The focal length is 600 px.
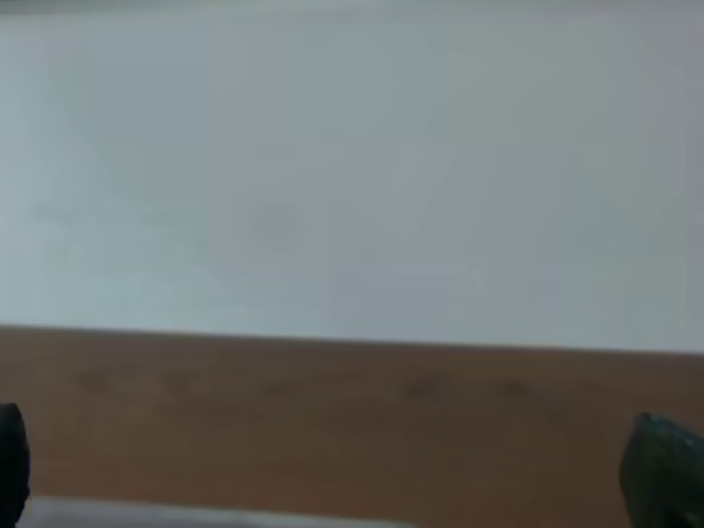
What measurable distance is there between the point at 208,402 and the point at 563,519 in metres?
0.316

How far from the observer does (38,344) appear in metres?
0.671

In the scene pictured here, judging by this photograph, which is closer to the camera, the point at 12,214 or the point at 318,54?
the point at 318,54

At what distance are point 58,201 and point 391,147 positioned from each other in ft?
1.231

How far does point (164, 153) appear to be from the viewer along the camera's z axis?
62.6 centimetres

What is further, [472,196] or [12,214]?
[12,214]

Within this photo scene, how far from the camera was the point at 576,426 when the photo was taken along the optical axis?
20.86 inches

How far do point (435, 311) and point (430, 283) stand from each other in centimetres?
3.2

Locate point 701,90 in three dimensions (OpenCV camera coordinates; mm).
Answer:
(316, -158, 553)

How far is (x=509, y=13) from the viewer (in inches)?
21.58

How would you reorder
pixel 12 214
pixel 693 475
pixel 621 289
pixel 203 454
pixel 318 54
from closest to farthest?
pixel 693 475 < pixel 203 454 < pixel 318 54 < pixel 621 289 < pixel 12 214

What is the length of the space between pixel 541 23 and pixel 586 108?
9.0cm

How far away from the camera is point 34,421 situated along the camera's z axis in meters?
0.540

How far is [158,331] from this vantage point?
2.289 feet

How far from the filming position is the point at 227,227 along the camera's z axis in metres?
0.646

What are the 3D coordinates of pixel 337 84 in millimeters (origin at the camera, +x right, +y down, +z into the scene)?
(-15, -176, 584)

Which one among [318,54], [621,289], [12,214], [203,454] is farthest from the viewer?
[12,214]

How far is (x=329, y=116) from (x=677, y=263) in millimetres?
372

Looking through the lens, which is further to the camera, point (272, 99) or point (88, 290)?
point (88, 290)

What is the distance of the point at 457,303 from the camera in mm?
645

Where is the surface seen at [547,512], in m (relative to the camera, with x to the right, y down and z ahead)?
(0.137, 0.175, 0.439)

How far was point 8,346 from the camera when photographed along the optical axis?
2.188 ft

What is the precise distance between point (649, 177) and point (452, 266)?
0.204 meters
